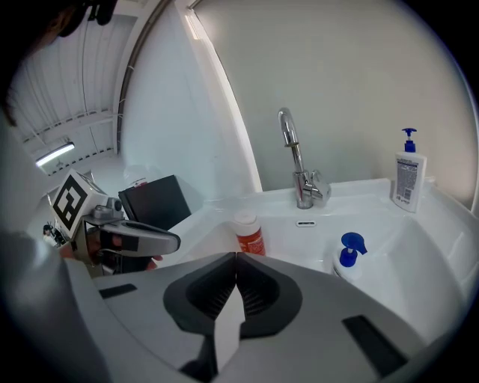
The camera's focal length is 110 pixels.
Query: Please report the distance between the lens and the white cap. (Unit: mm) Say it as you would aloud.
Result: two hundred thirteen millimetres
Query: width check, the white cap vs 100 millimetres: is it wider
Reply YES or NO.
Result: NO
